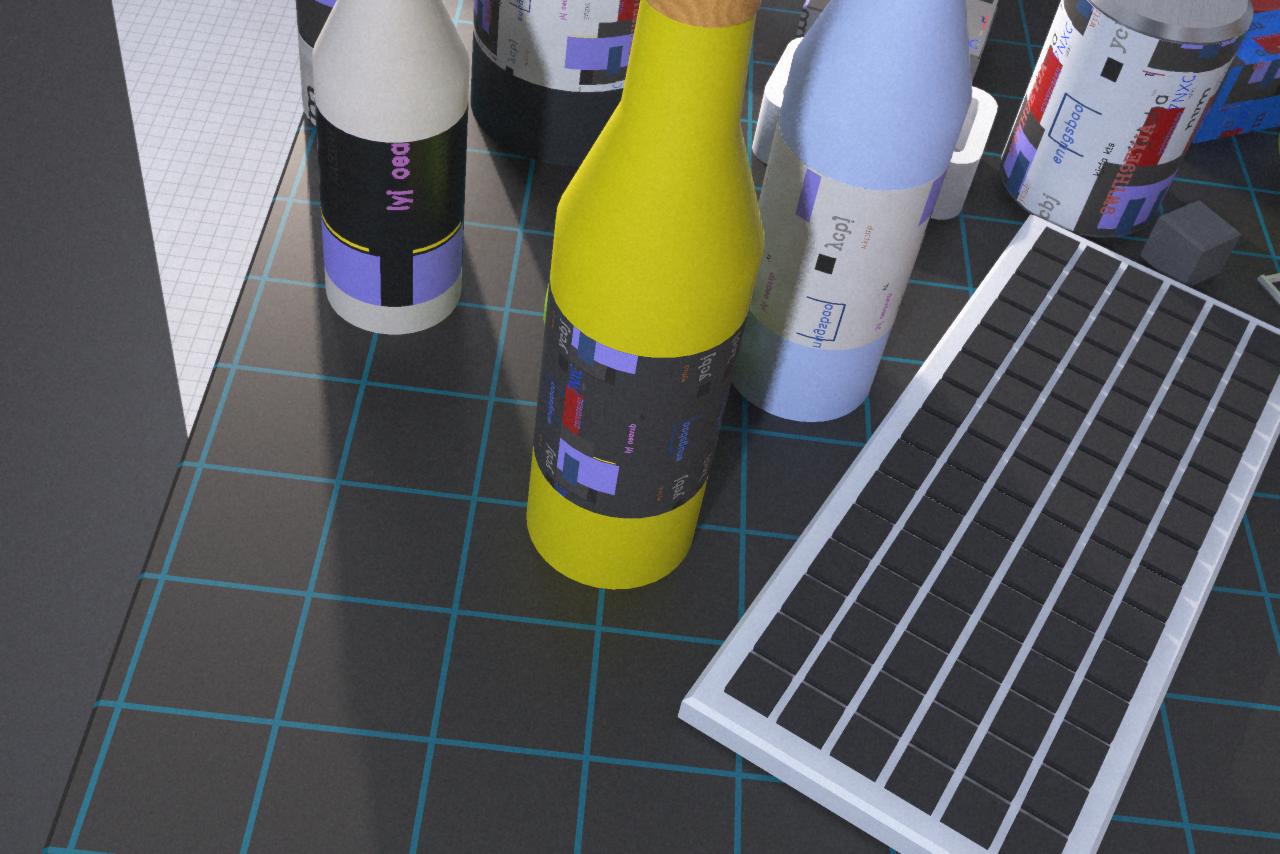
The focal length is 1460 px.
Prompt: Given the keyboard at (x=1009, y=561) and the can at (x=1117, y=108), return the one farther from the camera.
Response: the can

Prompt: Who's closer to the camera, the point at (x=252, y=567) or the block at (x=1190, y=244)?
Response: the point at (x=252, y=567)

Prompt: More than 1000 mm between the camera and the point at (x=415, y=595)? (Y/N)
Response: N

